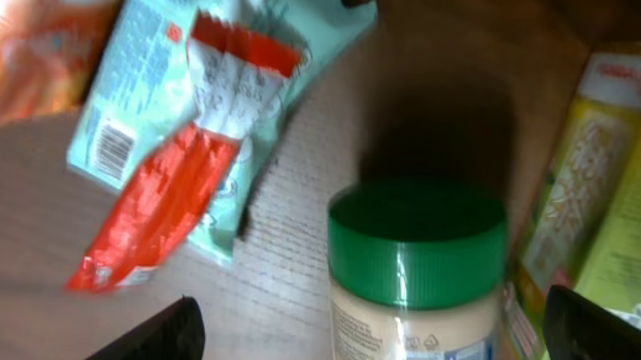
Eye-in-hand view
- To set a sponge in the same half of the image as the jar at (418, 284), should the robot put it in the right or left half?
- right
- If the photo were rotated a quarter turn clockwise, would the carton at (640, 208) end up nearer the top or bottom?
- bottom
